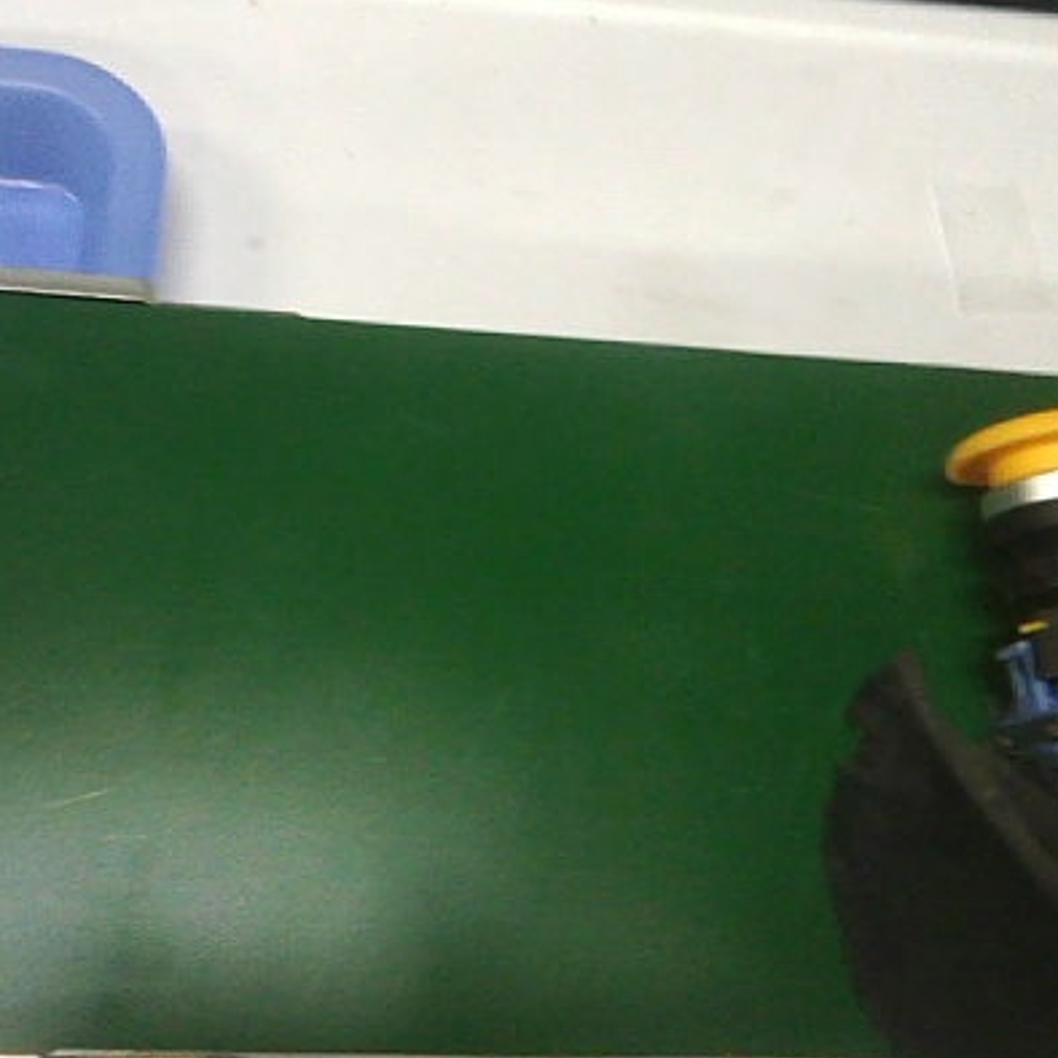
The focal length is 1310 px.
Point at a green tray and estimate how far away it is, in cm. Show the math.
Position in the image: (388, 678)
Endpoints: (433, 1050), (497, 336)
Size in the image = sqrt((497 - 433)^2 + (1050 - 336)^2) = 717 px
Physical size: about 14.9 cm
Depth = focal length * physical size / size in the image = 1310 * 14.9 / 717 = 27.2 cm
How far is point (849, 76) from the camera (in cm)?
42.9
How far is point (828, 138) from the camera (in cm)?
41.7
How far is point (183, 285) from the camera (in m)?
0.36
